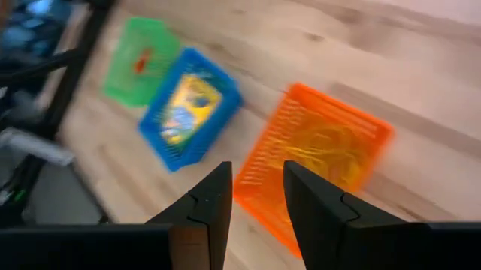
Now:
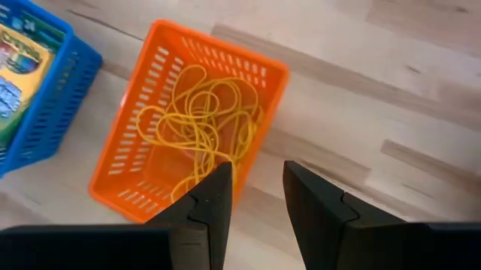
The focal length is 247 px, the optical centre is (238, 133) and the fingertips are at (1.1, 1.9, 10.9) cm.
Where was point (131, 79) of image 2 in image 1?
[266, 119]
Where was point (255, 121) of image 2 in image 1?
[359, 164]
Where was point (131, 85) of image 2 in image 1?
[266, 123]
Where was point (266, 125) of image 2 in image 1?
[369, 169]
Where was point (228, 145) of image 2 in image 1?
[334, 179]
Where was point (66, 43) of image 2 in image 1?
[229, 92]
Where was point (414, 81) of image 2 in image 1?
out of view
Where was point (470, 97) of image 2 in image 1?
out of view
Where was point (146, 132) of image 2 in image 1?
[270, 157]
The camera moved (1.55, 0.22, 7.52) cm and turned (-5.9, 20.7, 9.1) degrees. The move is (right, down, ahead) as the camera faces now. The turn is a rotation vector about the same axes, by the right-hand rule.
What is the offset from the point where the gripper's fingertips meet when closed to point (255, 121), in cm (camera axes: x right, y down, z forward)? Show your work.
Same point in image 1: (359, 164)
Lens distortion: small
Corrected for the turn = (359, 164) rotated by (5.9, -20.7, -9.1) degrees = (262, 126)
Parallax in x = 262 - 255 = 7 px, too small to triangulate
Depth ≈ 22.3 cm
Right of the camera = (x - centre x) · depth / focal length = (255 - 238) · 22.3 / 247 = 1.5 cm
Down from the camera = (y - centre y) · depth / focal length = (121 - 133) · 22.3 / 247 = -1.1 cm
From the fingertips = (right, down, depth) - fingertips = (1.5, -1.1, 22.3) - (1.1, 1.9, 10.9) = (0.4, -3.0, 11.4) cm
Between the fingers? no
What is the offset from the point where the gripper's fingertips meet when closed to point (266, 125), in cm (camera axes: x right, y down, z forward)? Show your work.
Same point in image 1: (369, 169)
Lens distortion: small
Corrected for the turn = (369, 169) rotated by (5.9, -20.7, -9.1) degrees = (271, 129)
Parallax in x = 271 - 266 = 5 px, too small to triangulate
Depth ≈ 17.9 cm
Right of the camera = (x - centre x) · depth / focal length = (266 - 238) · 17.9 / 247 = 2.0 cm
Down from the camera = (y - centre y) · depth / focal length = (125 - 133) · 17.9 / 247 = -0.6 cm
From the fingertips = (right, down, depth) - fingertips = (2.0, -0.6, 17.9) - (1.1, 1.9, 10.9) = (0.9, -2.5, 7.0) cm
Between the fingers? no
